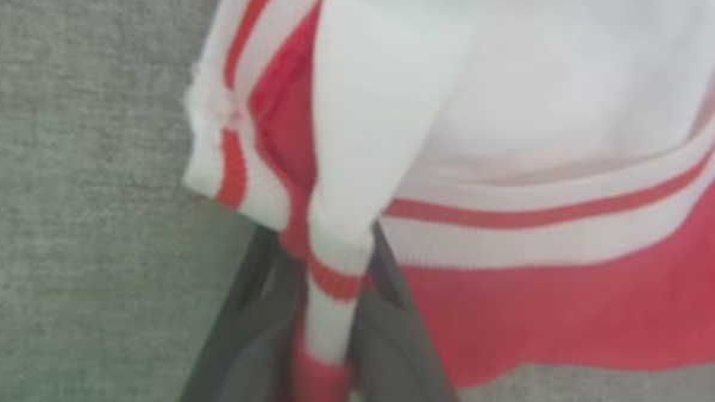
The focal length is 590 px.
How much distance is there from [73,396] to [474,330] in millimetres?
73

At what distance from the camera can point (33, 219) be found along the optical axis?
93mm

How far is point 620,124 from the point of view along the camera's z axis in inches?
4.39

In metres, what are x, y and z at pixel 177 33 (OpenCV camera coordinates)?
(-0.030, -0.028, 0.097)

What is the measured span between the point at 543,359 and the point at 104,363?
8.8 cm

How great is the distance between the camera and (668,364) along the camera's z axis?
0.14m

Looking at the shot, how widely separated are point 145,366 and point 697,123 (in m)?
0.12

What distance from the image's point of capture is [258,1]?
0.313ft

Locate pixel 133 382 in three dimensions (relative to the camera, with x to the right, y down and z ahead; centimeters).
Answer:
(-3.9, 3.2, 10.2)

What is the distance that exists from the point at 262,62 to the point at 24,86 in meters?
0.04

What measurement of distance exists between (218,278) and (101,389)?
2.7 centimetres

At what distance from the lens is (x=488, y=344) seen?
0.391 feet

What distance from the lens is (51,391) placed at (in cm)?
9.7

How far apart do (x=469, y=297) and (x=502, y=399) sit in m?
0.04

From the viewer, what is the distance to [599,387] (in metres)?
0.14

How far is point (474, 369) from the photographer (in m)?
0.12

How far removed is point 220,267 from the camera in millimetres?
104

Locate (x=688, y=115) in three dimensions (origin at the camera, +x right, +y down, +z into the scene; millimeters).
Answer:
(66, -17, 117)
